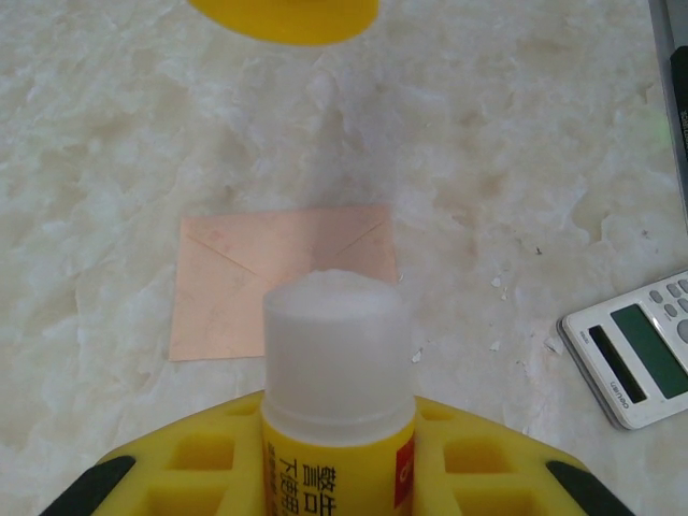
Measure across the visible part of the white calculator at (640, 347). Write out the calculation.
True span ~ 7.8 cm
Edges: (621, 296), (667, 416)
Span in pixels = sqrt((667 - 621)**2 + (416 - 296)**2) = 129 px
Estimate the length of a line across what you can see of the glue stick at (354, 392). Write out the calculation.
True span ~ 2.3 cm
Edges: (266, 392), (411, 392)
Span in pixels = 411 - 266 = 145 px
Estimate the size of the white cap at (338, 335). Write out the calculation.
True span ~ 2.6 cm
Edges: (338, 271), (338, 445)
Span in pixels = 445 - 271 = 174 px
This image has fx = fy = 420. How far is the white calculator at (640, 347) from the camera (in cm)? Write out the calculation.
Depth = focal length * true span / span in pixels = 420 * 7.8 / 129 = 25.4 cm
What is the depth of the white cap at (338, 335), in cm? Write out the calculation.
Depth = focal length * true span / span in pixels = 420 * 2.6 / 174 = 6.3 cm
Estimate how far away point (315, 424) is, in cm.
6.0
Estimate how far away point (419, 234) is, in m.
0.323
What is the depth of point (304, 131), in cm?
36.5
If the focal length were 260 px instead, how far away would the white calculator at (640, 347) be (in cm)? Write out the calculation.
Depth = focal length * true span / span in pixels = 260 * 7.8 / 129 = 15.7 cm
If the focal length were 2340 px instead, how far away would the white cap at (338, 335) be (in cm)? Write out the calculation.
Depth = focal length * true span / span in pixels = 2340 * 2.6 / 174 = 35.0 cm
